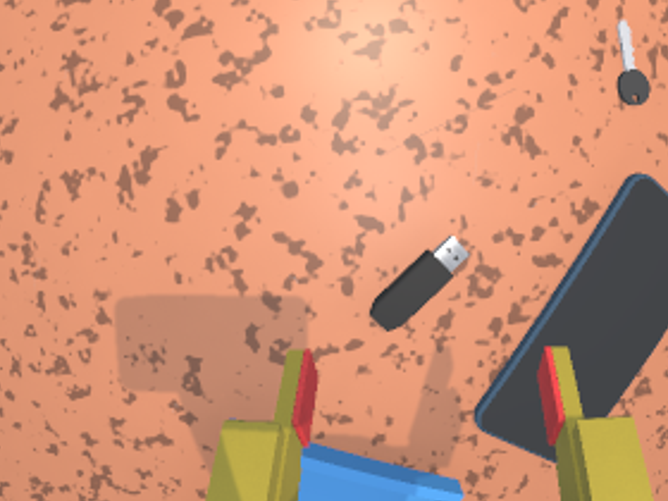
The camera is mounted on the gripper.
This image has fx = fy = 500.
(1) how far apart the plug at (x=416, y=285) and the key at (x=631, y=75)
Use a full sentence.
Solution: The 3D distance between the plug at (x=416, y=285) and the key at (x=631, y=75) comes to 5.9 inches.
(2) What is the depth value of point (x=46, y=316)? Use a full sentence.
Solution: From the viewpoint of this photo, point (x=46, y=316) is 8.8 inches away.
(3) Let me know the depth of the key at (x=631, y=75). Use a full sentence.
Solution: The range from the camera to the key at (x=631, y=75) is 8.2 inches.
